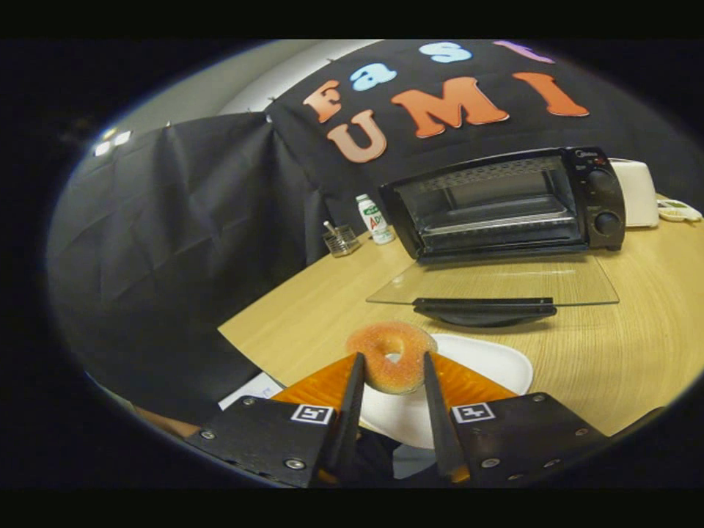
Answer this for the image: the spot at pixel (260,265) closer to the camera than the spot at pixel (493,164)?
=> nope
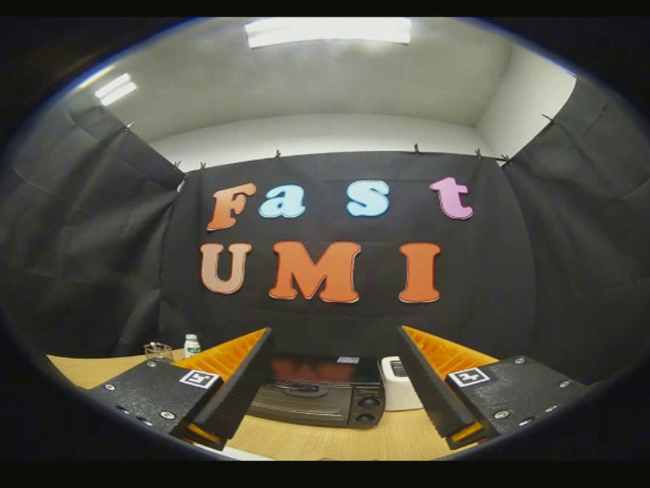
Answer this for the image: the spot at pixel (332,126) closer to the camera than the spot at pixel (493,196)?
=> nope
